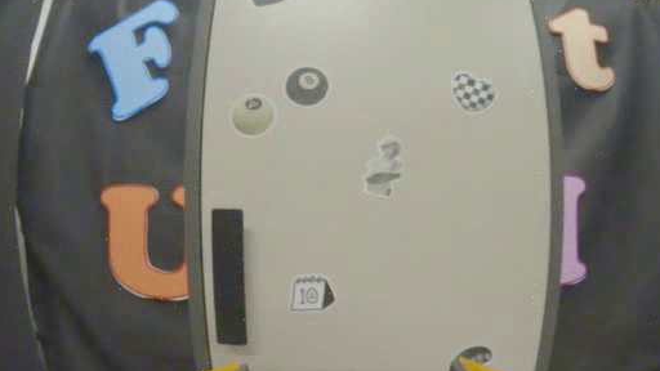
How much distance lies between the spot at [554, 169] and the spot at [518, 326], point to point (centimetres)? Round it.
20 cm
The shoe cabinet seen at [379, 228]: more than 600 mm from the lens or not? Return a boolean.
false
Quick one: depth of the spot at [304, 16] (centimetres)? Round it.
Its depth is about 43 cm.
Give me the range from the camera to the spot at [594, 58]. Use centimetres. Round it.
I'd estimate 96 cm.
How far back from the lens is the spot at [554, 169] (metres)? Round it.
Depth: 0.41 m.
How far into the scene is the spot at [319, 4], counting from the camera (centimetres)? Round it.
Roughly 43 cm from the viewpoint.
